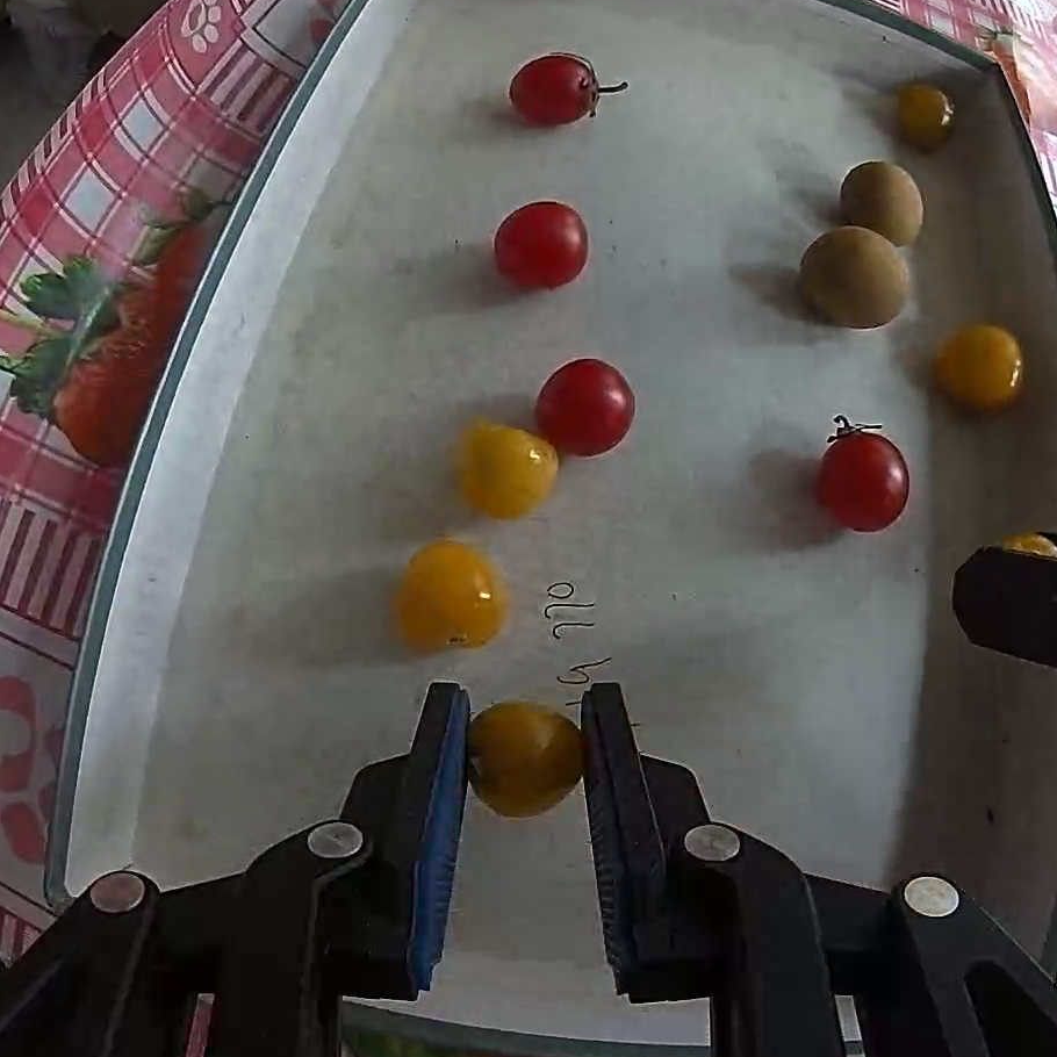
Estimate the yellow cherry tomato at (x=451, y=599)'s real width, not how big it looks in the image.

2.1 cm

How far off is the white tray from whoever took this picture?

14.6 cm

